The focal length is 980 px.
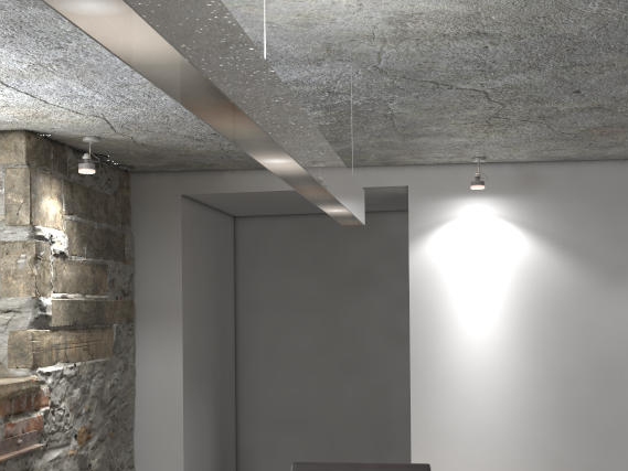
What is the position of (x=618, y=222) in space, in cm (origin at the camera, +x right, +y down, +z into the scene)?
(165, -7, 528)

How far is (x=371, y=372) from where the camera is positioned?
6761mm

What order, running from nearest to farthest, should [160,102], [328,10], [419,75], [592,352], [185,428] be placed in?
[328,10], [419,75], [160,102], [592,352], [185,428]

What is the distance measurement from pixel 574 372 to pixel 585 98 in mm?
2004

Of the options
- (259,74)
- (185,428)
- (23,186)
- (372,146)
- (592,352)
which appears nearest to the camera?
(259,74)

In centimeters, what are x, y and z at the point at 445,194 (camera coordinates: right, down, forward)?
(73, -22, 542)

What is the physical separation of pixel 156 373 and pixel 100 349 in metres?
0.58

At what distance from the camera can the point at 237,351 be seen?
6904mm

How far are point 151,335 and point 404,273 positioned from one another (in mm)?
1982

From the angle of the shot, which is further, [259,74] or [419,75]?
[419,75]

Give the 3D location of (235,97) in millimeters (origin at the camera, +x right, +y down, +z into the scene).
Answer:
(-102, -179, 1292)

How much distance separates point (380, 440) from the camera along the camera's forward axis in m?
6.72

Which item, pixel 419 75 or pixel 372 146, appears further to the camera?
pixel 372 146

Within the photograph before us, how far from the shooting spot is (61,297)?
457 cm

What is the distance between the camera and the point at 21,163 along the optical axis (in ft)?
14.2

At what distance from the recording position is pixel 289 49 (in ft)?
9.92

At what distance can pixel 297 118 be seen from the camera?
181cm

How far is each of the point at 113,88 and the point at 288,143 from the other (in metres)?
2.00

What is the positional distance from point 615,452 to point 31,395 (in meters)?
3.05

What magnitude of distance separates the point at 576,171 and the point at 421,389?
1.47 m

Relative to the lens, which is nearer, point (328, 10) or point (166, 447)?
point (328, 10)

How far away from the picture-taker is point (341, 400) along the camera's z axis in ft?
22.2

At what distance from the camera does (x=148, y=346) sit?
220 inches
